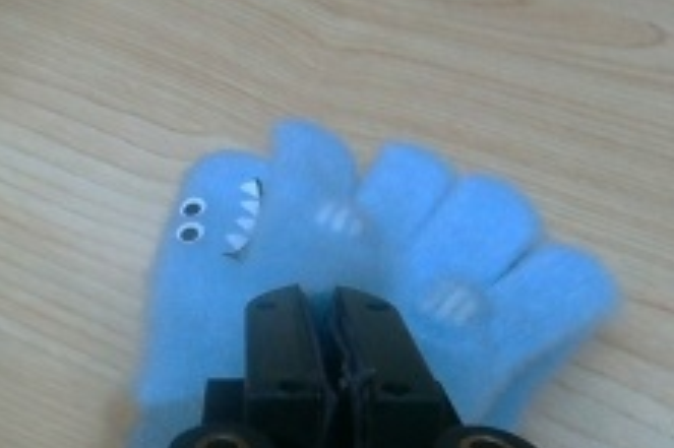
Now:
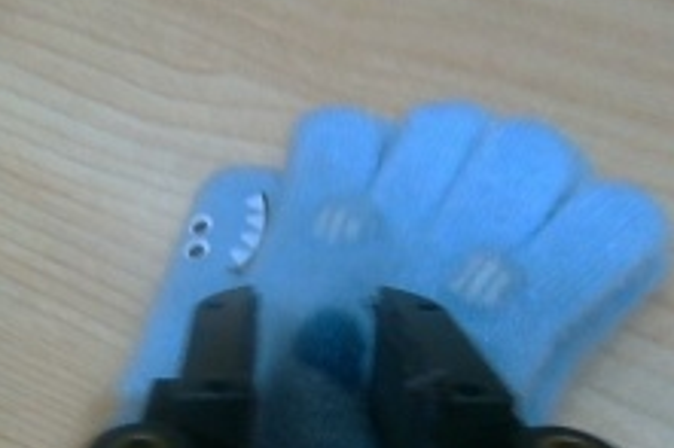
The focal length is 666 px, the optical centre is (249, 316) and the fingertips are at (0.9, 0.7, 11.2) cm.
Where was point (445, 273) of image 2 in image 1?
[419, 293]
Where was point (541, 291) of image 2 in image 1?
[504, 323]
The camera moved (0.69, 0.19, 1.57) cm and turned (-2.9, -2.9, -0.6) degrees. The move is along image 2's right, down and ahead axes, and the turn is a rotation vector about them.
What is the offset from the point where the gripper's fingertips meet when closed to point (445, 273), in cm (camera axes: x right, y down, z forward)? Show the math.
Same point in image 1: (419, 293)
Lens distortion: too large to triangulate
Depth ≈ 10.9 cm
Right of the camera = (x − centre x) × depth / focal length = (445 − 249) × 10.9 / 666 = 3.2 cm
Down from the camera = (y − centre y) × depth / focal length = (273 − 316) × 10.9 / 666 = -0.7 cm
From the fingertips = (right, down, depth) − fingertips = (3.2, -0.7, 10.9) − (0.9, 0.7, 11.2) = (2.3, -1.4, -0.3) cm
If I closed now, would that point be between the fingertips? maybe
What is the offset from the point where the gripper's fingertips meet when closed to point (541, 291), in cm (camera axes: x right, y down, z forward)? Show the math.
Same point in image 1: (504, 323)
Lens distortion: small, but the parallax is too slight for a reliable depth
Depth ≈ 12.1 cm
Right of the camera = (x − centre x) × depth / focal length = (541 − 249) × 12.1 / 666 = 5.3 cm
Down from the camera = (y − centre y) × depth / focal length = (291 − 316) × 12.1 / 666 = -0.5 cm
From the fingertips = (right, down, depth) − fingertips = (5.3, -0.5, 12.1) − (0.9, 0.7, 11.2) = (4.4, -1.2, 0.9) cm
If I closed now, would that point be between the fingertips? maybe
